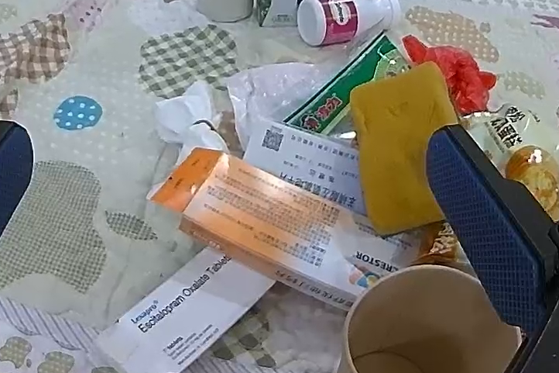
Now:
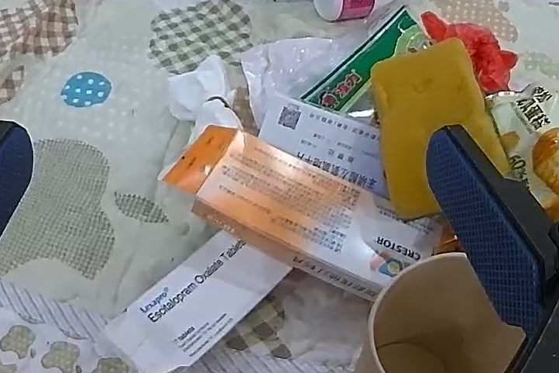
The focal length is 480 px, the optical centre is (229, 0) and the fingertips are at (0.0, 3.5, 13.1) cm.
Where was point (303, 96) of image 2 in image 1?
[286, 119]
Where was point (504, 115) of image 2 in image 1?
[479, 134]
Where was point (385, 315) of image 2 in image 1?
[358, 325]
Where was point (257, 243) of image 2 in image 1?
[241, 258]
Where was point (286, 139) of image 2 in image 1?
[270, 160]
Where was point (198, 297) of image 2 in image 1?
[186, 309]
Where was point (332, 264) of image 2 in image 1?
[313, 278]
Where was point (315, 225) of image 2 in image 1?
[296, 241]
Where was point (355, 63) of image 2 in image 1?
[336, 87]
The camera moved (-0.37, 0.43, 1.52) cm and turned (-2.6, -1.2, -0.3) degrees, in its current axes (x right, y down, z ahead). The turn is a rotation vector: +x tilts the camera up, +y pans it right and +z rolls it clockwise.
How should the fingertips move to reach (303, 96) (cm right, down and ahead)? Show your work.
In image 1: (286, 119)
Lens distortion: small
Without the rotation = (286, 119) rotated by (2.6, 1.2, 0.3) degrees = (295, 97)
Shift in x = 295 − 303 = -8 px, too small to triangulate
Estimated depth ≈ 32.4 cm
Right of the camera ≈ 5.1 cm
Down from the camera ≈ 6.6 cm
Offset = (right, down, depth) − fingertips = (5.1, 6.6, 32.4) − (0.0, 3.5, 13.1) = (5.1, 3.1, 19.3) cm
Between the fingers? no
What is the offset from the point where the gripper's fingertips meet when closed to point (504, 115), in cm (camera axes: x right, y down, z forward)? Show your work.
In image 1: (479, 134)
Lens distortion: too large to triangulate
Estimated depth ≈ 23.9 cm
Right of the camera ≈ 15.9 cm
Down from the camera ≈ 6.6 cm
Offset = (right, down, depth) − fingertips = (15.9, 6.6, 23.9) − (0.0, 3.5, 13.1) = (15.9, 3.1, 10.8) cm
Between the fingers? no
